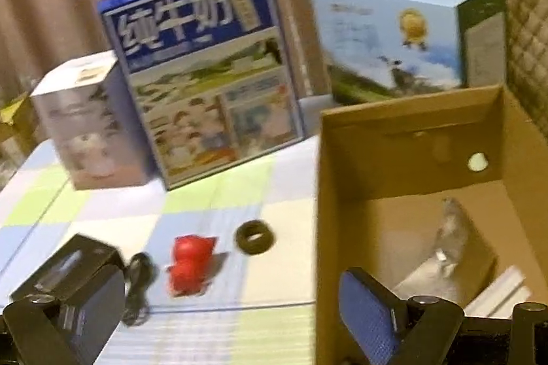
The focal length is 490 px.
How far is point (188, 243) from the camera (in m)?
0.531
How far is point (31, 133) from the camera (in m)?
1.329
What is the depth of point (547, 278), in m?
0.379
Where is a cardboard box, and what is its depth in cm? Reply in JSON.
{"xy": [82, 100], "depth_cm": 66.6}
